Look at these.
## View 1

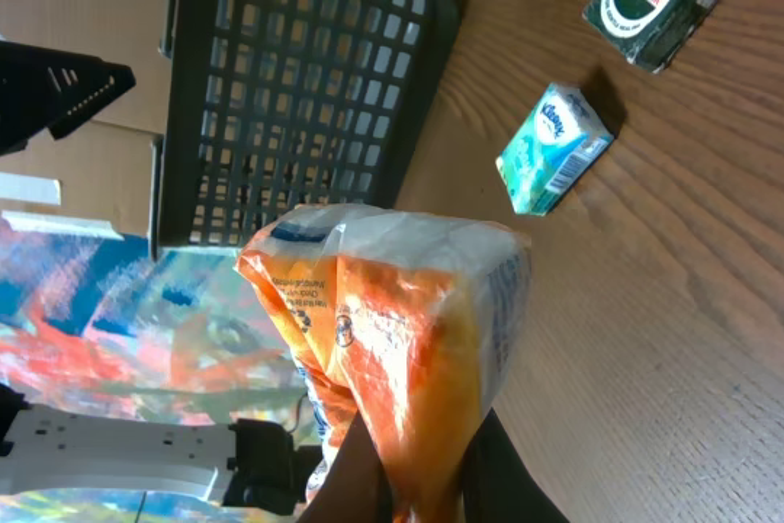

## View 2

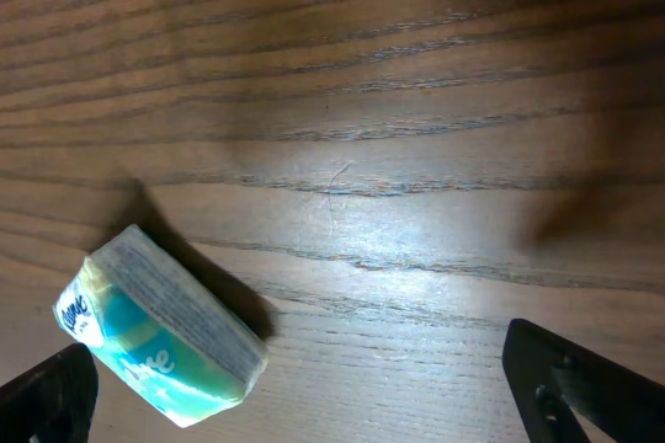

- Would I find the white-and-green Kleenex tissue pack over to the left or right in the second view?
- left
